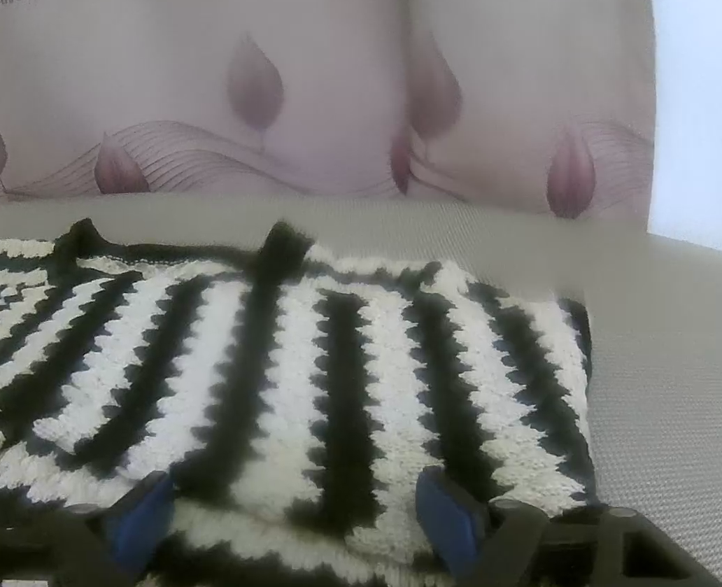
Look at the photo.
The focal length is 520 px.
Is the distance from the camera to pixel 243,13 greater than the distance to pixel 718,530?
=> Yes
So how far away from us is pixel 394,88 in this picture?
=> Roughly 0.440 m.
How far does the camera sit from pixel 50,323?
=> Roughly 0.242 m from the viewpoint.
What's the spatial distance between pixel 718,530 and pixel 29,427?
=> My estimate is 0.274 m.
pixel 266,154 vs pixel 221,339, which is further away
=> Pixel 266,154 is the farther one.
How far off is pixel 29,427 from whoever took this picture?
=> Pixel 29,427 sits about 0.168 m away.
